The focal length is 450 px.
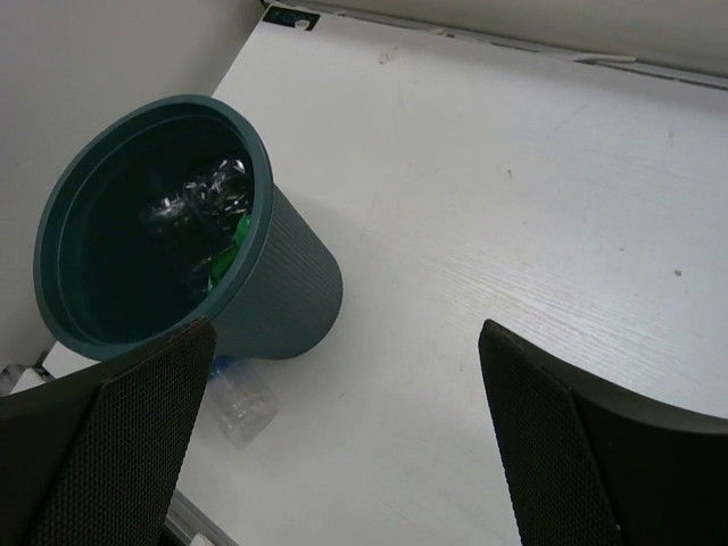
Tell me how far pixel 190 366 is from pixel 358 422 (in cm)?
39.4

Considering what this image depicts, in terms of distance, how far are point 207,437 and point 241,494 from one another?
8.3 centimetres

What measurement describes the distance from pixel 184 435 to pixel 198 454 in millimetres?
482

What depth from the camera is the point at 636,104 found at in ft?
1.67

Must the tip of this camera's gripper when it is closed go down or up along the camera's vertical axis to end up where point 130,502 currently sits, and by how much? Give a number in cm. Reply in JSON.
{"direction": "down", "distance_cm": 3.3}

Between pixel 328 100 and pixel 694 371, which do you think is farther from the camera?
pixel 328 100

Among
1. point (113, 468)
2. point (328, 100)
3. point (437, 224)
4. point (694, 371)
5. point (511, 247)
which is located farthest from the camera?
point (328, 100)

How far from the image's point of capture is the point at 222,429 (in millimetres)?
549

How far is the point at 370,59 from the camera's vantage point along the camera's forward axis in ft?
2.15

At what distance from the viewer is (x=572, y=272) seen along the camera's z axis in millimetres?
476

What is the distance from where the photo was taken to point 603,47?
21.26 inches

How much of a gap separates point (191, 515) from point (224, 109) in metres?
0.46

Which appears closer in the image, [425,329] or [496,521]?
[496,521]

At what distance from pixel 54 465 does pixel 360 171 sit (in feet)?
1.83

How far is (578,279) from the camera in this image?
47.2 cm

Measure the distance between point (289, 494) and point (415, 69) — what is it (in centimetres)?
57.2

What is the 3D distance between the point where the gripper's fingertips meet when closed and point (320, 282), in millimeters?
323

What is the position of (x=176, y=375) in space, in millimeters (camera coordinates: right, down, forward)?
(-51, 26, 121)

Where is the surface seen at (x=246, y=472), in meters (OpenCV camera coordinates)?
(-0.140, 0.228, 0.523)

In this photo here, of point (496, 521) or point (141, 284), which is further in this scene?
point (141, 284)

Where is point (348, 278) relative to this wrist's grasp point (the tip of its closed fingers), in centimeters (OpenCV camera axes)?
(-1.3, -1.9, 40.8)

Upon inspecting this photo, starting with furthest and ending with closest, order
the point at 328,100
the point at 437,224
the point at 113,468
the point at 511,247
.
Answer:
the point at 328,100, the point at 437,224, the point at 511,247, the point at 113,468

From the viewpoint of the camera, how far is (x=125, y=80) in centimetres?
65.4

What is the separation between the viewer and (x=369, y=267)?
553mm

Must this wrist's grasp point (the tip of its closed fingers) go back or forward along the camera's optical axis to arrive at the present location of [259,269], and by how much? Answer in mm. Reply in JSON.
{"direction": "forward", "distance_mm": 190}

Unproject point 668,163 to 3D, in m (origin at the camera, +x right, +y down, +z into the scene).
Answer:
(0.330, -0.127, 0.479)

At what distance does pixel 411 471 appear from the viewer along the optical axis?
1.530 feet
